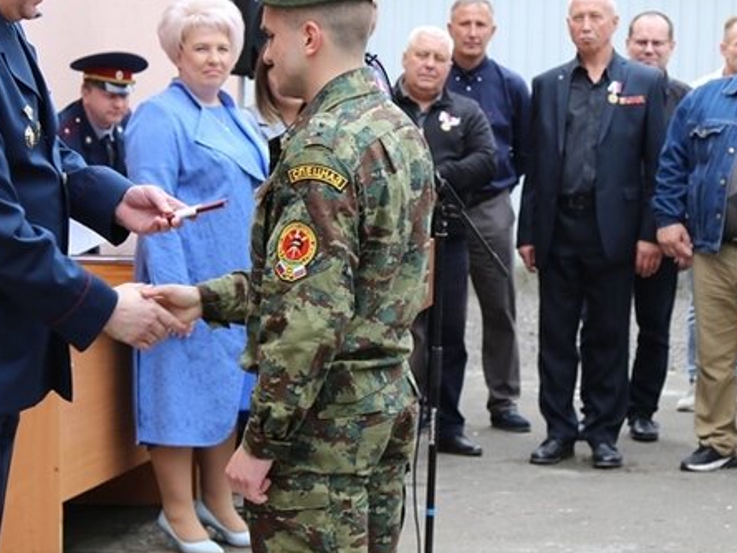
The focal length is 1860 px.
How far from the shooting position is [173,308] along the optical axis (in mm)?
3958

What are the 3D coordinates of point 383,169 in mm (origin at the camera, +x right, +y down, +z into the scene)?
(30, -217, 3795)

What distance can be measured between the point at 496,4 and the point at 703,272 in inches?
334

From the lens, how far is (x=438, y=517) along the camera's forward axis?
7.54 m

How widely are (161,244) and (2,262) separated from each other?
282 centimetres

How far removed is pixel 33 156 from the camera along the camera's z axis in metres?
3.87

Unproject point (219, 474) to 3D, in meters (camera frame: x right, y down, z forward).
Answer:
(-0.56, 0.75, 7.04)

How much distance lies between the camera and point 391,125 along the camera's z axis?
3869 millimetres

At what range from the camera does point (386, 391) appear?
392cm

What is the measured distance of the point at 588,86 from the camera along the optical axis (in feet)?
28.4

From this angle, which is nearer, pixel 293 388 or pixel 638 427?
pixel 293 388

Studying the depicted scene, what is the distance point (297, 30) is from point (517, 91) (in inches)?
214

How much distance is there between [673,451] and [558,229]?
1.34 meters

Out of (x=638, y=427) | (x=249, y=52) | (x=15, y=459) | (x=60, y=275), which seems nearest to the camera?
(x=60, y=275)

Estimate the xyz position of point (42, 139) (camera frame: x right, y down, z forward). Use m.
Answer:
(-0.70, -0.29, 4.00)

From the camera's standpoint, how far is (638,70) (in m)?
8.67

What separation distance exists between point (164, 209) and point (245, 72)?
11.8 feet

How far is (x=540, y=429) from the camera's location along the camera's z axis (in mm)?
9730

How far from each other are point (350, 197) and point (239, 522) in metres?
3.48

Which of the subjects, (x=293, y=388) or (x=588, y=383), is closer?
(x=293, y=388)

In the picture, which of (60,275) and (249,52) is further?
(249,52)

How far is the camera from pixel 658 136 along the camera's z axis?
28.2 ft

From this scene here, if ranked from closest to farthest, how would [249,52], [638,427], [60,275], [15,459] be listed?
1. [60,275]
2. [15,459]
3. [249,52]
4. [638,427]
